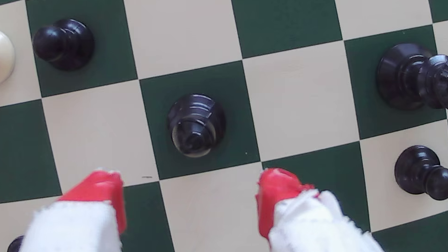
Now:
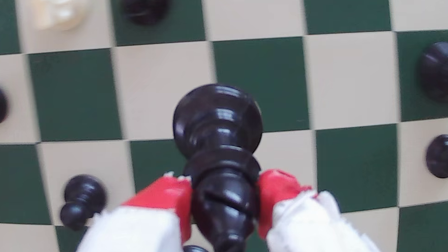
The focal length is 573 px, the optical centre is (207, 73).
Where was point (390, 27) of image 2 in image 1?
[340, 36]
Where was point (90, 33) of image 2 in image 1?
[19, 86]
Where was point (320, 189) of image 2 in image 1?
hidden
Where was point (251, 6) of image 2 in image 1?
[183, 36]
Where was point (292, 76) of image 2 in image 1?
[237, 105]
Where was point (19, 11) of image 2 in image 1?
out of view
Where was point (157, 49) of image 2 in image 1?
[90, 94]
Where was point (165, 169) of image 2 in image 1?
hidden
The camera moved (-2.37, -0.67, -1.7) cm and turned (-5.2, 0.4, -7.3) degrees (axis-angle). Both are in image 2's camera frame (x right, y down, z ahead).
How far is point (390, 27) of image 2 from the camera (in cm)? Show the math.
In image 1: (340, 36)
Lens distortion: too large to triangulate
Estimated depth ≈ 21.6 cm
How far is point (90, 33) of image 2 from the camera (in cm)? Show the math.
In image 1: (19, 86)
Lens distortion: too large to triangulate
Estimated depth ≈ 21.7 cm
